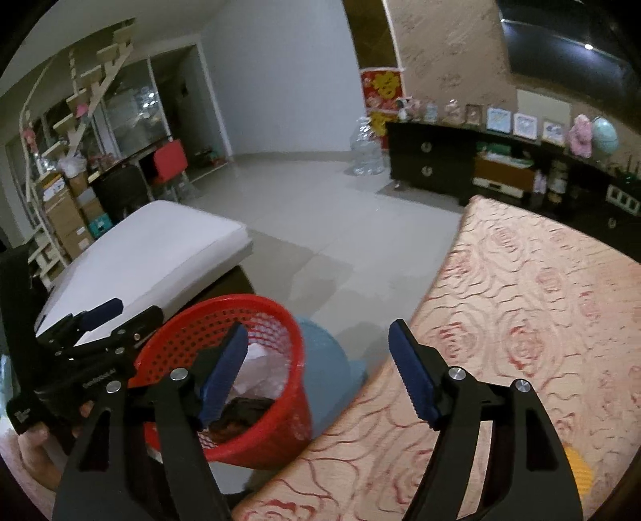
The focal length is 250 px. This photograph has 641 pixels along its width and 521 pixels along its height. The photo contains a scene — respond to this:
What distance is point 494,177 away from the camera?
998 millimetres

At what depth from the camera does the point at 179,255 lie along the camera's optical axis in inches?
18.86

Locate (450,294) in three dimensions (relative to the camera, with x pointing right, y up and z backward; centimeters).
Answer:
(17.8, -4.1, -29.9)

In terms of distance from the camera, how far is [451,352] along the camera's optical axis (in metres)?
0.237

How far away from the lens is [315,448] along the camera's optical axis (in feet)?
0.619

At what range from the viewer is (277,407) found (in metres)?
0.163

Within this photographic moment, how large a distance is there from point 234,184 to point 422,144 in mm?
1860

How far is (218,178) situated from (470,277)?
3.032 meters

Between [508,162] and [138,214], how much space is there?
1.742m

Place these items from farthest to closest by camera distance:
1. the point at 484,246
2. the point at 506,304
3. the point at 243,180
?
the point at 243,180 > the point at 484,246 > the point at 506,304

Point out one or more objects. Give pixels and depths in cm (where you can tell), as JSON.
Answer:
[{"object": "rose-patterned tablecloth", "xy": [533, 304]}, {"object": "dark bag", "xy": [248, 408], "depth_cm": 22.2}, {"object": "pale blue bin", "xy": [329, 360], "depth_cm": 39.3}]

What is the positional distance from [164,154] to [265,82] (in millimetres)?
1306

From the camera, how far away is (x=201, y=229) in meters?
0.549

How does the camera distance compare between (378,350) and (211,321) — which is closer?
(211,321)

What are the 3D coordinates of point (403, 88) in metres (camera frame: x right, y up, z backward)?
(0.593, 1.225, -1.335)

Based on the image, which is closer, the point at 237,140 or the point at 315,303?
the point at 315,303

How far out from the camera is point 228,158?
336.3 centimetres

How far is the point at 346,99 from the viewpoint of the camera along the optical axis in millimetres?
1705
